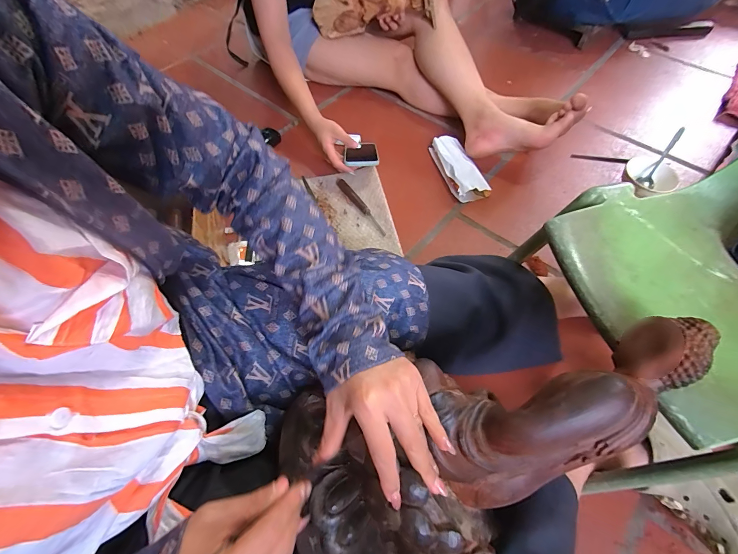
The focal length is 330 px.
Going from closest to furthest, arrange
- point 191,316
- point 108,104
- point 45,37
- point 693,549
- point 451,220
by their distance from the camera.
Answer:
point 45,37, point 108,104, point 191,316, point 693,549, point 451,220

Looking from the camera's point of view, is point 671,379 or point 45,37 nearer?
point 45,37

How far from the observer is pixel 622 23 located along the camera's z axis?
1054 millimetres

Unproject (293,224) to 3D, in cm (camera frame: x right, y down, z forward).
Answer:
(-7.3, -5.1, 31.6)

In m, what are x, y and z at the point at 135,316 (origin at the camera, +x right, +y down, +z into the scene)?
(-0.158, 0.027, 0.223)

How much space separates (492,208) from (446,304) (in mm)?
399

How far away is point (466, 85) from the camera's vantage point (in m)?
0.791

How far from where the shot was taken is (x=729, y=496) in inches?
15.26

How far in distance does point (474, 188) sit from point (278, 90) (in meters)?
0.711

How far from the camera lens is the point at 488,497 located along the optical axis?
0.286m

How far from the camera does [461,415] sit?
290mm

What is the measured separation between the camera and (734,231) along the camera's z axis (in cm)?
40.7

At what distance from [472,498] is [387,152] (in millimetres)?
794

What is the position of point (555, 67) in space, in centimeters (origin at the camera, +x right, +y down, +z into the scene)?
(58.2, -65.3, 103.0)

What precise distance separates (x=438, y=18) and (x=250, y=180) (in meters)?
0.772

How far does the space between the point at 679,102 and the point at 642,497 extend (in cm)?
105.6

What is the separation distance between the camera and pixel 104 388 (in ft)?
0.750

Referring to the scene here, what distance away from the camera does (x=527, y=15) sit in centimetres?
112.1

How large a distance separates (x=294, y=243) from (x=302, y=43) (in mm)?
847

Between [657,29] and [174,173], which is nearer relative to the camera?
[174,173]

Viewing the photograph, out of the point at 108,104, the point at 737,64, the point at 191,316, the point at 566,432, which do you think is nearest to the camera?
the point at 108,104

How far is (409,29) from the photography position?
85.6 centimetres
